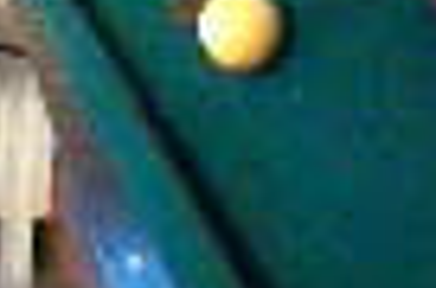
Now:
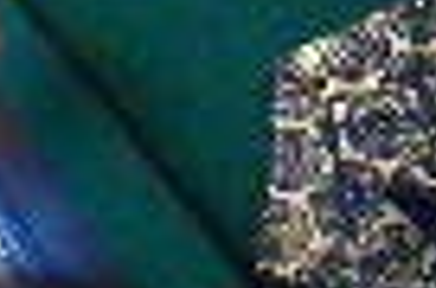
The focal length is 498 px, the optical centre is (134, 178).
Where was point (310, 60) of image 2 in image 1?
out of view
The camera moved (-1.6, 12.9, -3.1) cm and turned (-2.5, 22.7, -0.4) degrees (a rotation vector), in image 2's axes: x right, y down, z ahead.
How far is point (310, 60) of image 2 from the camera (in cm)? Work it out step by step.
Match in image 1: out of view, so can't triangulate
Depth ≈ 26.1 cm
